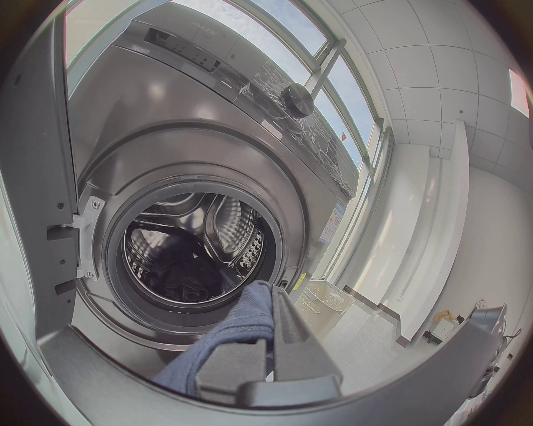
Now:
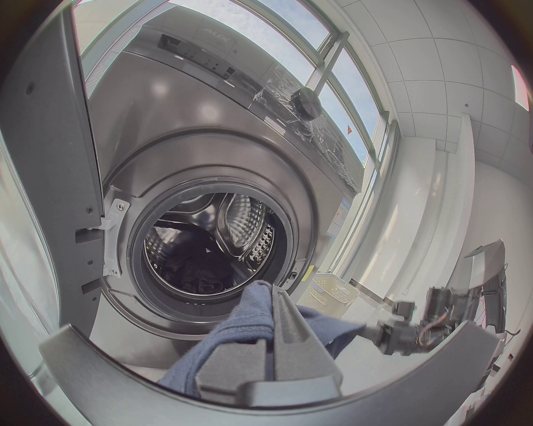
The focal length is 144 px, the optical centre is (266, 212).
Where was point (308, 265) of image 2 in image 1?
[299, 272]
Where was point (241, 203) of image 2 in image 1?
[232, 207]
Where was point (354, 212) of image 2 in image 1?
[348, 218]
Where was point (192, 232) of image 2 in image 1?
[180, 236]
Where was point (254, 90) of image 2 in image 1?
[242, 85]
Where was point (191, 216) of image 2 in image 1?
[179, 220]
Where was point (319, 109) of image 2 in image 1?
[311, 107]
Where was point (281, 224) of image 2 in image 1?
[269, 229]
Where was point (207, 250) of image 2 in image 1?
[195, 256]
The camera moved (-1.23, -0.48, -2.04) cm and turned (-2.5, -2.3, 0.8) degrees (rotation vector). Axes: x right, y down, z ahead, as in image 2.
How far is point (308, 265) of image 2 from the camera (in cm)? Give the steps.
In image 1: (299, 272)
Lens distortion: small
Without the rotation = (299, 272) rotated by (2.5, 2.3, -0.8) degrees = (305, 265)
Shift in x = 305 - 308 = -3 px, too small to triangulate
Estimated depth ≈ 37.0 cm
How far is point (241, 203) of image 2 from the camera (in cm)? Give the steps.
In image 1: (232, 207)
Lens distortion: small
Without the rotation = (232, 207) rotated by (2.5, 2.3, -0.8) degrees = (238, 201)
Shift in x = 238 - 241 = -3 px, too small to triangulate
Estimated depth ≈ 55.5 cm
